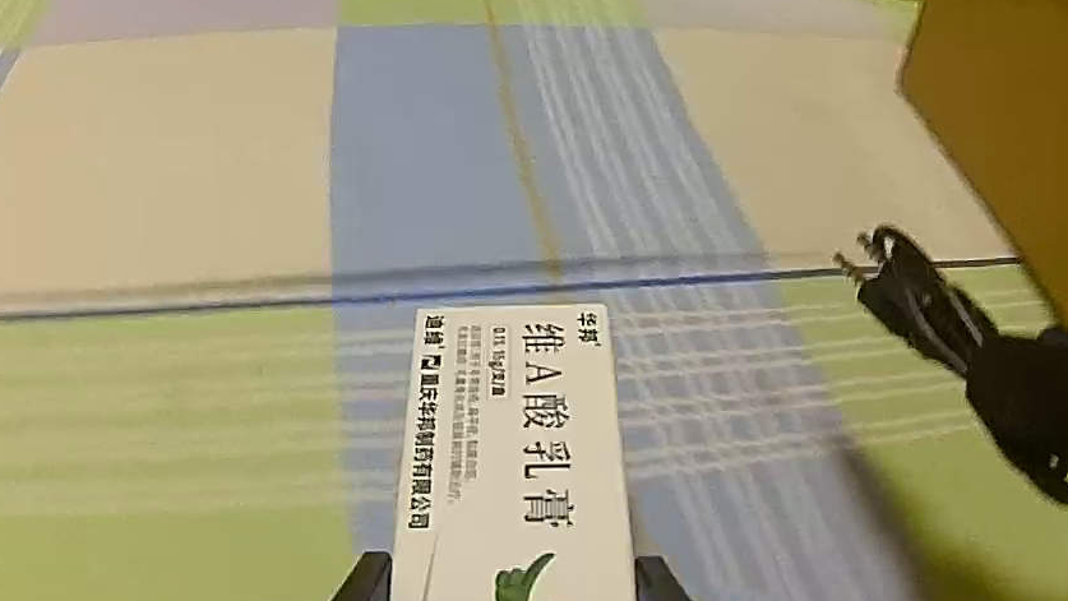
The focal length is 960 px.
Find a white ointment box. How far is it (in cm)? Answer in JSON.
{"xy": [516, 554], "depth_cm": 14.0}
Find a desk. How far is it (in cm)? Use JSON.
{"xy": [129, 172], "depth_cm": 30.7}
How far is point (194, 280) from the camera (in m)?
0.275
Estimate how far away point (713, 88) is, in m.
0.387
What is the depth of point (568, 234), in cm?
30.8
